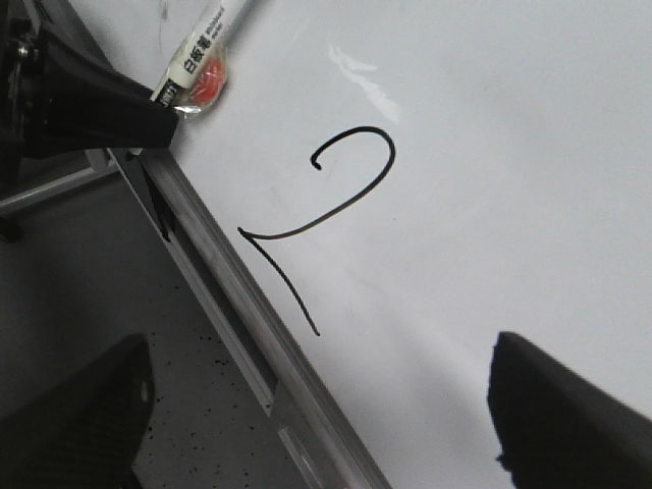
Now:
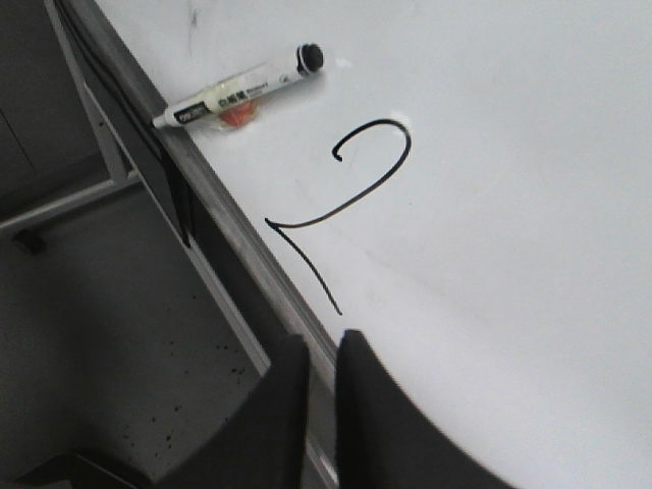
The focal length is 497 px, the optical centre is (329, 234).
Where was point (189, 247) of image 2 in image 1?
[169, 241]
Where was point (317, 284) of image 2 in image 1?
[293, 301]
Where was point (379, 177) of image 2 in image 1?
[360, 189]
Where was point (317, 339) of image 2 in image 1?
[293, 360]
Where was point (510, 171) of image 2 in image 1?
[501, 188]
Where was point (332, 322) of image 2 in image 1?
[309, 343]
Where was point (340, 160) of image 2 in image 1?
[319, 169]
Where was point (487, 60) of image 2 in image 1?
[478, 65]
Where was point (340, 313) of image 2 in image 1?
[318, 334]
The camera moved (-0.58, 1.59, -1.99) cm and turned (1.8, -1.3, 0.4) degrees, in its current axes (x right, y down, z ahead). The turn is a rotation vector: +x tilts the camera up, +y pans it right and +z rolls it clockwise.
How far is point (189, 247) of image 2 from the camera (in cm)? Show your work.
Match in image 1: (169, 241)
Lens distortion: small
Without the rotation = (169, 241) rotated by (-1.8, 1.3, -0.4) degrees = (181, 258)
Disparity in y = 258 − 247 = 11 px
Pixels from centre = 258 − 234 = 24 px
Depth = (focal length × move down − pixels from centre × move ahead) / disparity = (497 × 1.59 − 24 × (-1.99)) / 11 = (790.23 − (-47.76)) / 11 = 837.99 / 11 = 76.2 cm
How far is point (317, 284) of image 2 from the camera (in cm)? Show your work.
Match in image 1: (293, 301)
Lens distortion: small
Without the rotation = (293, 301) rotated by (-1.8, 1.3, -0.4) degrees = (305, 317)
Disparity in y = 317 − 284 = 33 px
Pixels from centre = 317 − 234 = 83 px
Depth = (focal length × move down − pixels from centre × move ahead) / disparity = (497 × 1.59 − 83 × (-1.99)) / 33 = (790.23 − (-165.17)) / 33 = 955.4 / 33 = 29.0 cm
